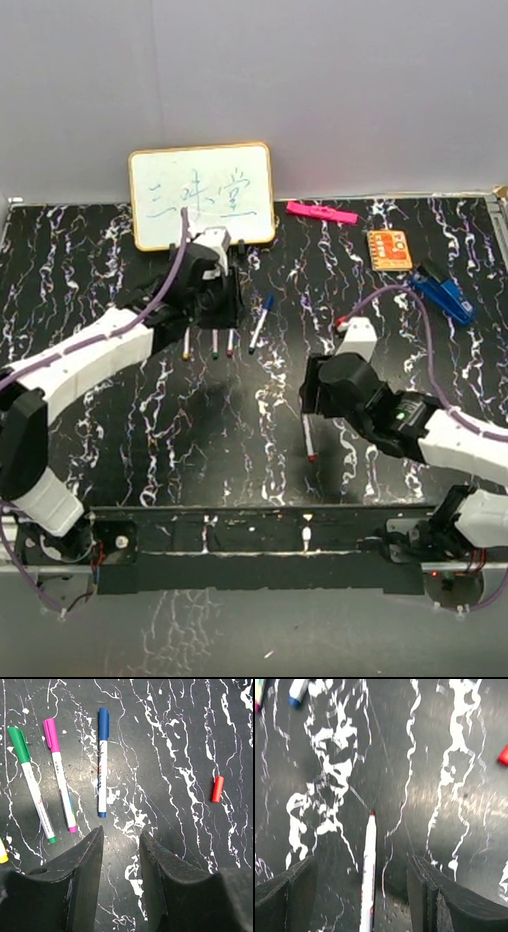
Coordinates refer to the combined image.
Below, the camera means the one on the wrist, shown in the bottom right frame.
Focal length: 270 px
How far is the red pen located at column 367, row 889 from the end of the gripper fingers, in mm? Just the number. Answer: 80
